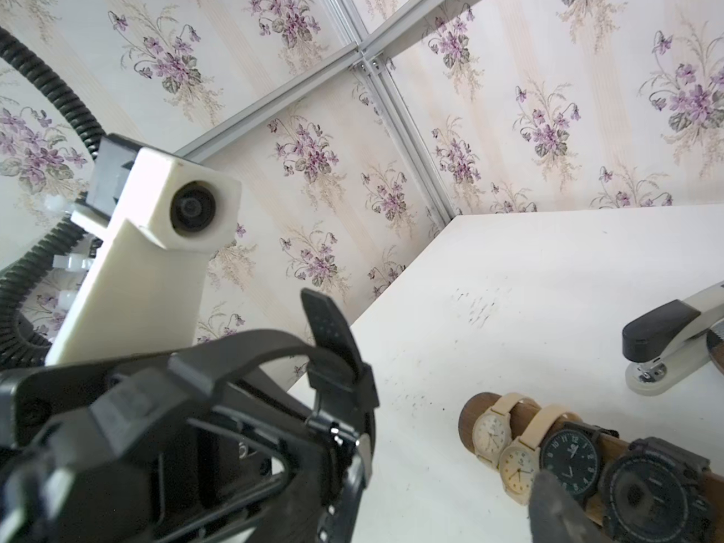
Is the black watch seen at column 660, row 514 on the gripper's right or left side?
Right.
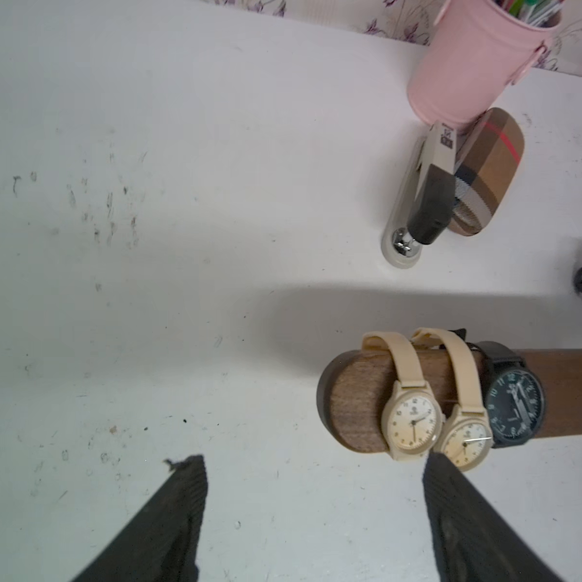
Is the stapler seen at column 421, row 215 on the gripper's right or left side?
Right.
